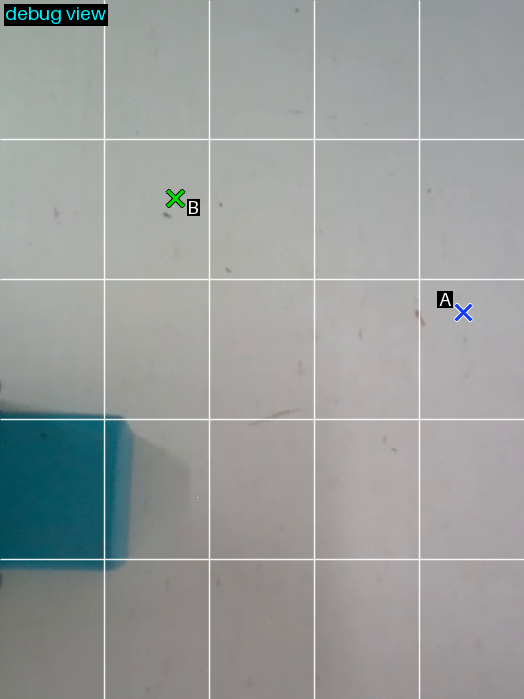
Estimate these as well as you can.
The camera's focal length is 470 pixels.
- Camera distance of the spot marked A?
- 119 mm.
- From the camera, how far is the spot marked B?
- 119 mm.
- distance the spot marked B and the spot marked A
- 67 mm.
